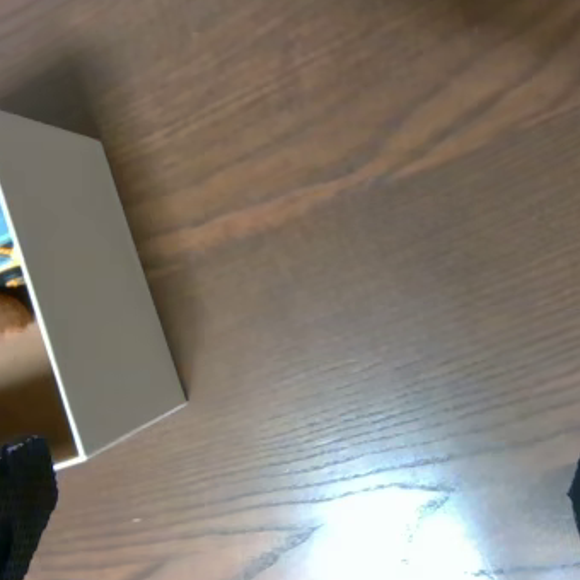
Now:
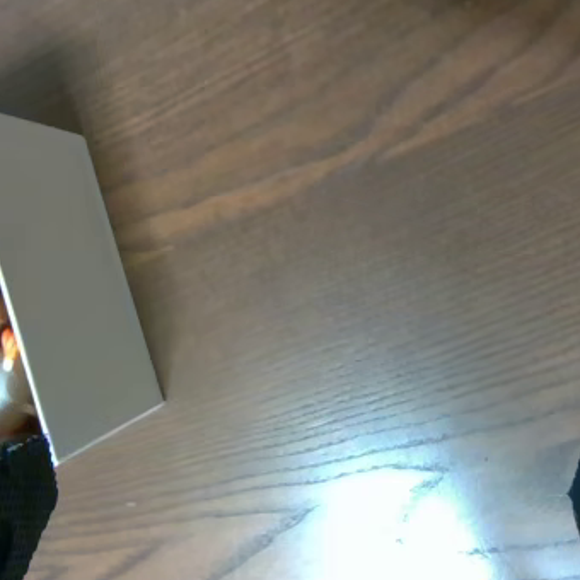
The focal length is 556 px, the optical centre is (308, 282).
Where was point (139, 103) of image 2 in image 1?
[151, 123]
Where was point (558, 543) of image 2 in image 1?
[565, 565]
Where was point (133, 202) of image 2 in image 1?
[145, 219]
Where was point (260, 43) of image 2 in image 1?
[271, 66]
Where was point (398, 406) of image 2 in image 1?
[404, 425]
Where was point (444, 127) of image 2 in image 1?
[451, 149]
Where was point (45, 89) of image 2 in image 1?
[59, 108]
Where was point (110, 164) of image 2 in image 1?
[122, 182]
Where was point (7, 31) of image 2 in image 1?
[24, 52]
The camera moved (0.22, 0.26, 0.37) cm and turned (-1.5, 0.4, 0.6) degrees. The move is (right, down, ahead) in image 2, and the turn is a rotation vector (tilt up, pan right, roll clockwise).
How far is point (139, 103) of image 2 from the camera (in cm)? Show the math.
Match in image 1: (151, 123)
Lens distortion: small
Corrected for the turn = (151, 123) rotated by (1.5, -0.4, -0.6) degrees = (144, 108)
Parallax in x = 144 − 139 = 5 px, too small to triangulate
Depth by eye ≈ 35.3 cm
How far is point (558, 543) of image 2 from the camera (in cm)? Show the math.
Match in image 1: (565, 565)
Lens distortion: small
Corrected for the turn = (565, 565) rotated by (1.5, -0.4, -0.6) degrees = (560, 543)
Parallax in x = 560 − 558 = 2 px, too small to triangulate
Depth by eye ≈ 30.5 cm
